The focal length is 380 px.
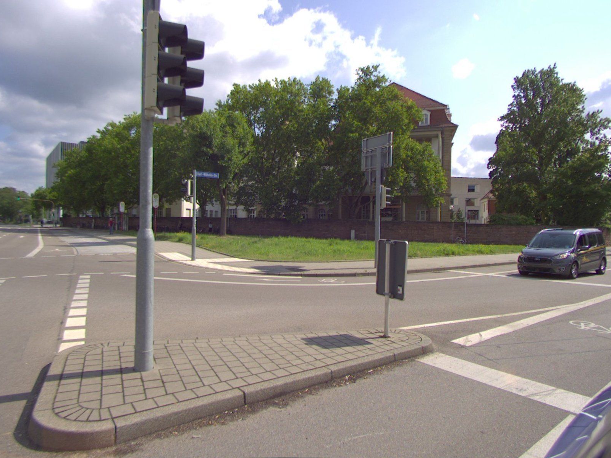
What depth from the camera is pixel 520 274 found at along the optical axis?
48.3ft

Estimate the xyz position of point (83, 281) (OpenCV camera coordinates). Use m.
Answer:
(-5.42, 1.23, 9.03)

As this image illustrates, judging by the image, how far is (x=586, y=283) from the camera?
12496 millimetres

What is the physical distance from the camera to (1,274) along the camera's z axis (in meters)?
10.1

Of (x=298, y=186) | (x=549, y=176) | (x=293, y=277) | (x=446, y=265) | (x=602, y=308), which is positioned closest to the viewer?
(x=602, y=308)

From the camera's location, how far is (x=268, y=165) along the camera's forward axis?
150ft

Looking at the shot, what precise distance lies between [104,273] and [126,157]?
165 feet

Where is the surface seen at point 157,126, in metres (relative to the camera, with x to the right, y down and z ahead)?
(-1.39, -0.93, 3.48)

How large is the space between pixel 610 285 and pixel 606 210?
127ft

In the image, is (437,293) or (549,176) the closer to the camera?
(437,293)

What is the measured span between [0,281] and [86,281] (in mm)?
1929

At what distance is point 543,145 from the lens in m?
51.1

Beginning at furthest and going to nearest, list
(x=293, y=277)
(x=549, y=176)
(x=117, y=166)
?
1. (x=117, y=166)
2. (x=549, y=176)
3. (x=293, y=277)

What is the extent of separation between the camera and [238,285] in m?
9.78

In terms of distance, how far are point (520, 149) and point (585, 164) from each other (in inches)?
344

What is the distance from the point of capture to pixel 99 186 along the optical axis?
5928 cm

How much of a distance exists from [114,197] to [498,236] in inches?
1904

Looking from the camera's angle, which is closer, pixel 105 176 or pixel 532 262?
pixel 532 262

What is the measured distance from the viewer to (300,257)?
16285mm

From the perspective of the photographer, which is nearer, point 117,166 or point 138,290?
point 138,290

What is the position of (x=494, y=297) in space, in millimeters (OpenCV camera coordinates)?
(4438, 1555, 9170)

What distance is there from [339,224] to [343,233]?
123 centimetres

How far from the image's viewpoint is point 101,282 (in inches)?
358
